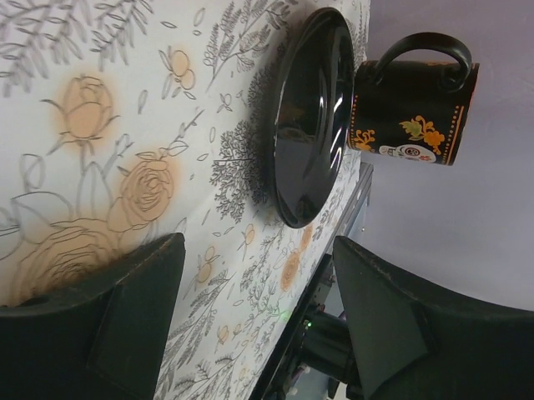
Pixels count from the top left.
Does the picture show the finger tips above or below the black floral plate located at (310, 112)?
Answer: below
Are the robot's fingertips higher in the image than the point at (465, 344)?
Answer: yes
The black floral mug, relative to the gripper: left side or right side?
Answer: right
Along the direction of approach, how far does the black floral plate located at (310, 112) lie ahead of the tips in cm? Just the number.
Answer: 12.2
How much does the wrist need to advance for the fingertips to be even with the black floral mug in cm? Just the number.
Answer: 19.6
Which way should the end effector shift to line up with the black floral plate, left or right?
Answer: right
